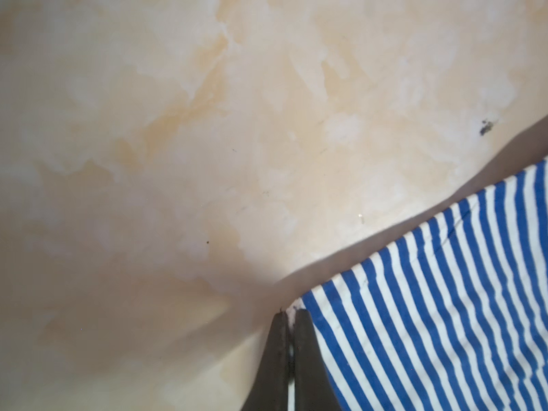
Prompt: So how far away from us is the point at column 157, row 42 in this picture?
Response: I'd estimate 3.4in.

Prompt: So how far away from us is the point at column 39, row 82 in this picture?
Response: I'd estimate 3.3in.

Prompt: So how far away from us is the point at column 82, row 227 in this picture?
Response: I'd estimate 3.6in.

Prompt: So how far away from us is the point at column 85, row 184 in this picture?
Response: I'd estimate 3.5in.

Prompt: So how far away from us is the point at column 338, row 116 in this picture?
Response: I'd estimate 3.8in.

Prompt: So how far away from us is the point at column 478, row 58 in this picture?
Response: I'd estimate 4.0in.

